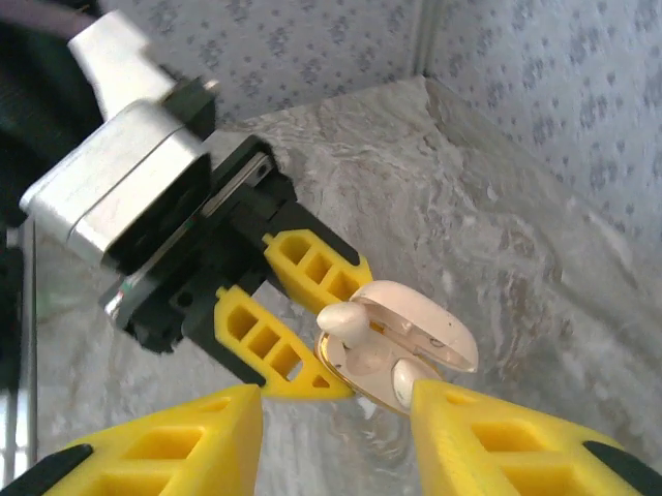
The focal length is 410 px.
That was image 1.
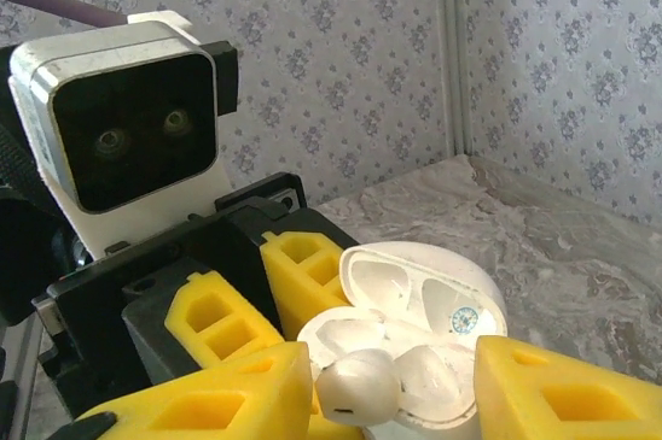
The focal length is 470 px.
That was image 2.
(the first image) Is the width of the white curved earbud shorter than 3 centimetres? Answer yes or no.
Yes

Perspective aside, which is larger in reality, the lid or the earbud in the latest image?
lid

